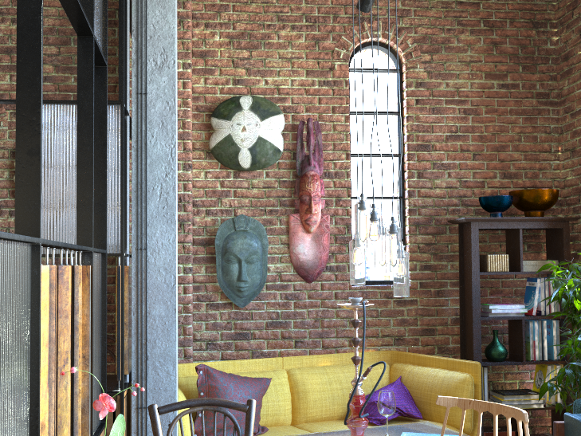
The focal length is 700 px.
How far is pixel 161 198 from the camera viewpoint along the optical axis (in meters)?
3.30

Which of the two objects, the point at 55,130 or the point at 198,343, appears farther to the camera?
the point at 198,343

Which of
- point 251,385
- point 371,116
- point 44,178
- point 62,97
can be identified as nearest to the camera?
point 44,178

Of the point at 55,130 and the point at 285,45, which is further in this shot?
the point at 285,45

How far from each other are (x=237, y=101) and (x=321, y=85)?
631mm

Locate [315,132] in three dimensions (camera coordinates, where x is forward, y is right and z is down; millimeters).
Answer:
(4981, 172, -602)

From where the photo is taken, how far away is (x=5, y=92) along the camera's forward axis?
4722 mm

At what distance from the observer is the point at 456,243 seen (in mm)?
5067

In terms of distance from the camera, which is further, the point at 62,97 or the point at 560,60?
the point at 560,60

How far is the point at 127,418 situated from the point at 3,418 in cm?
216

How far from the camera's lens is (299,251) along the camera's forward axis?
4.85m

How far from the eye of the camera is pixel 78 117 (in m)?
2.14

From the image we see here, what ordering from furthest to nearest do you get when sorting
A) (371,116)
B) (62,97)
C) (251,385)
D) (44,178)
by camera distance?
(371,116) > (62,97) > (251,385) > (44,178)

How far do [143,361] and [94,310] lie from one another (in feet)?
3.44

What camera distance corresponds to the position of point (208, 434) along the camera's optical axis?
12.8ft

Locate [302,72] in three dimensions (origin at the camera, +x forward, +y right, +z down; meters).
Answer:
(4.99, 0.08, -1.03)

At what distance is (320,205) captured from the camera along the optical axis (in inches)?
192

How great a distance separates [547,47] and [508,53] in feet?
1.03

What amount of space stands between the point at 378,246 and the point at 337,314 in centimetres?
174

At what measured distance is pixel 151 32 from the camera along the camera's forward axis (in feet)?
11.0

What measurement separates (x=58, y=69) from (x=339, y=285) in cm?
244

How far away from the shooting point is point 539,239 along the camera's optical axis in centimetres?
514

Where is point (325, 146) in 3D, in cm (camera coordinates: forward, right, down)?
(498, 25, -51)
